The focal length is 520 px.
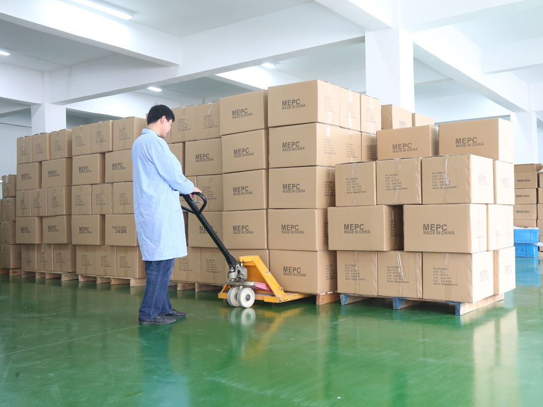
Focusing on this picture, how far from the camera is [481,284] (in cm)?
418

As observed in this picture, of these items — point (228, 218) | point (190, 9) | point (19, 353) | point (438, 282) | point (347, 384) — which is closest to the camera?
point (347, 384)

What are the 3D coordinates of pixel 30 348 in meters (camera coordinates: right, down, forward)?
(-1.54, 0.93, 3.34)

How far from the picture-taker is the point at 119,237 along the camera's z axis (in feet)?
21.1

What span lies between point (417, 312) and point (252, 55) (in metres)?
5.26

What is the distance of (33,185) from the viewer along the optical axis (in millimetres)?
7888

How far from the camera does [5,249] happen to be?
332 inches

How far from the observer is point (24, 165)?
8066 mm

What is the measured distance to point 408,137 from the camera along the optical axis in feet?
16.1

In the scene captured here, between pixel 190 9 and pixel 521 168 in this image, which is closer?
pixel 190 9

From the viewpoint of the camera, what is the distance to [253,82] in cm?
1036

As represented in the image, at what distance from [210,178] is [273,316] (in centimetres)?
189

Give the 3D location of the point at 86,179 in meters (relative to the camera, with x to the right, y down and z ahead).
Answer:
(-2.47, -0.32, 6.95)

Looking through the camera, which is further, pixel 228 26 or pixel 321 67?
pixel 321 67

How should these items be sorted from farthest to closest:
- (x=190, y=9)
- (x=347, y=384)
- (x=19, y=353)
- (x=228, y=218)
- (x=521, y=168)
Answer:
(x=521, y=168) > (x=190, y=9) > (x=228, y=218) > (x=19, y=353) > (x=347, y=384)

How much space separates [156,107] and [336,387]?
8.73 feet

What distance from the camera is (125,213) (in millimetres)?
6403

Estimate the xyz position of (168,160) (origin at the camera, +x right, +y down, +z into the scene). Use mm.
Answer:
(-786, -330, 3986)

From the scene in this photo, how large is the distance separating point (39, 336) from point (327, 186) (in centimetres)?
263

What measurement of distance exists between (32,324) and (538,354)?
3617 mm

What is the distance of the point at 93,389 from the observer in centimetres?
250

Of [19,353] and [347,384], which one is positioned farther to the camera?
[19,353]

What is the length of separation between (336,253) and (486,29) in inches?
239
